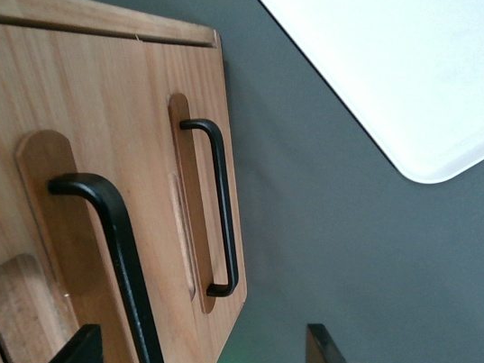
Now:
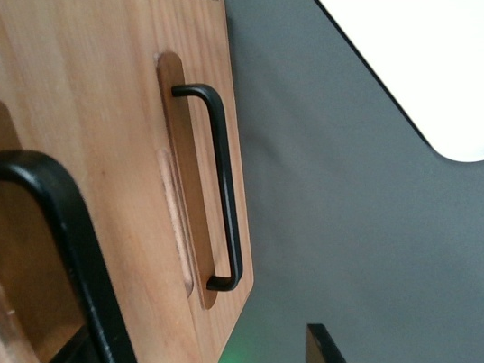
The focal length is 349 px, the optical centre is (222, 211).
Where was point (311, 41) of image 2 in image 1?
[295, 82]
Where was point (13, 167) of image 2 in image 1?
[78, 184]
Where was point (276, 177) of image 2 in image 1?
[266, 198]
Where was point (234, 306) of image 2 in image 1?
[230, 314]
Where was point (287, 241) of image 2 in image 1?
[277, 255]
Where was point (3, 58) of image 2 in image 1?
[66, 106]
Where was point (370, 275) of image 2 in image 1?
[352, 285]
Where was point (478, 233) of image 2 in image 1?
[442, 245]
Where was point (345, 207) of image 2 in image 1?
[328, 224]
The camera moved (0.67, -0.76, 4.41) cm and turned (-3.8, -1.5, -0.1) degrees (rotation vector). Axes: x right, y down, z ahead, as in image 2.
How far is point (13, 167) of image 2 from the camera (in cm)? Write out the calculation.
Same point in image 1: (78, 184)
Lens distortion: small
With the camera's turn undone = (78, 184) rotated by (3.8, 1.5, 0.1) degrees = (88, 161)
Disparity in x = 88 - 13 = 75 px
Pixels from centre = 88 - 222 = -134 px
Depth = (focal length * move right - pixels from centre * move ahead) / disparity = (349 * 0.67 - (-134) * 4.41) / 75 = (233.83 - (-590.94)) / 75 = 824.77 / 75 = 11.0 cm
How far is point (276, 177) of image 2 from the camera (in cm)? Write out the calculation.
Same point in image 1: (266, 198)
Lens distortion: small
With the camera's turn undone = (266, 198) rotated by (3.8, 1.5, 0.1) degrees = (276, 175)
Disparity in y = 175 - 177 = -2 px, too small to triangulate
Estimated depth ≈ 37.6 cm
